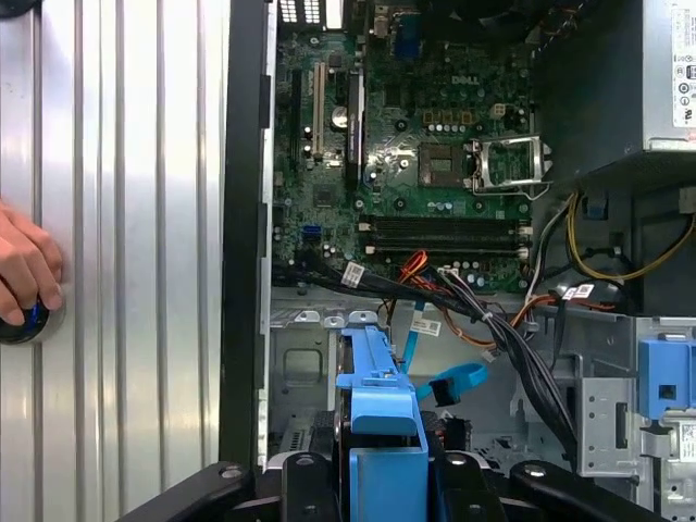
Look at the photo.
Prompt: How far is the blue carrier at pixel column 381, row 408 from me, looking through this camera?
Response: 11.7 cm.

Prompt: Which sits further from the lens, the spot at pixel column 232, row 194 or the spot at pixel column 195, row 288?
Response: The spot at pixel column 195, row 288.

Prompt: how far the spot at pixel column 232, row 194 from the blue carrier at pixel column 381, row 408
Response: 16.8 cm.

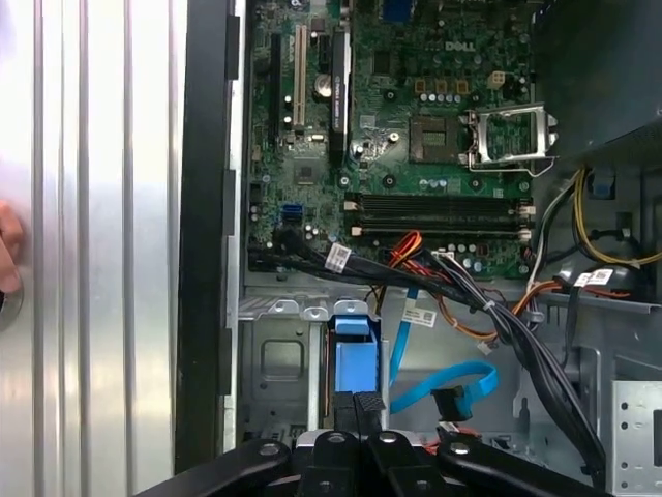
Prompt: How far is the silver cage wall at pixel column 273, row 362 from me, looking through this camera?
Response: 36.0 cm.

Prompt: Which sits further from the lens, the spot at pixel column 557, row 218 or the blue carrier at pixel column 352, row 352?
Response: The spot at pixel column 557, row 218.

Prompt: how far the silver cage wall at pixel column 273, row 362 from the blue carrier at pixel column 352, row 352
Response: 16.9 cm.

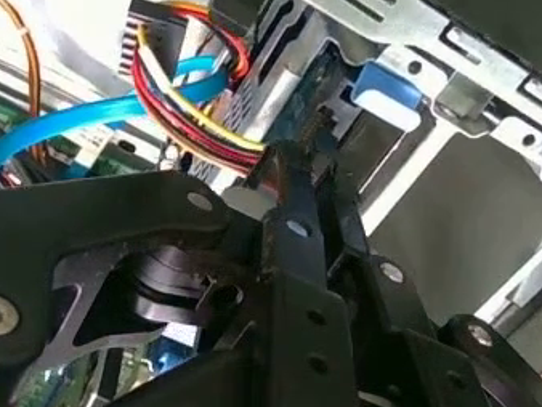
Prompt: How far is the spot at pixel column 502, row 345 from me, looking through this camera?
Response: 11.8 cm.

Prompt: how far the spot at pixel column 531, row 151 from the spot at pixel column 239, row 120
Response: 8.1 cm.

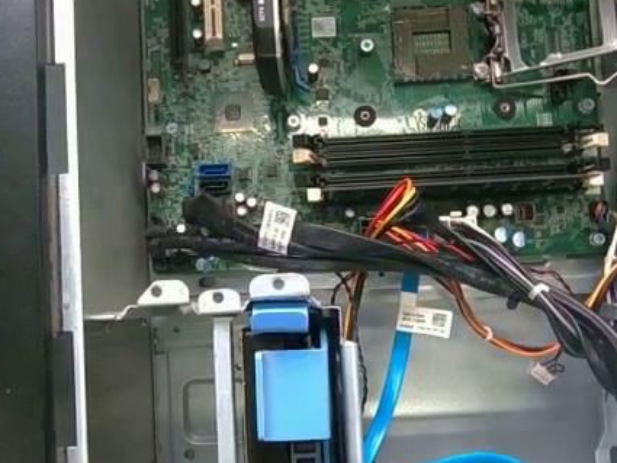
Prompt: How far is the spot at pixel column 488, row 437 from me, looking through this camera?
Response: 31.4 cm.

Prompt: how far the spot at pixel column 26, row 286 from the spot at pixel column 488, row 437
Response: 25.9 cm.

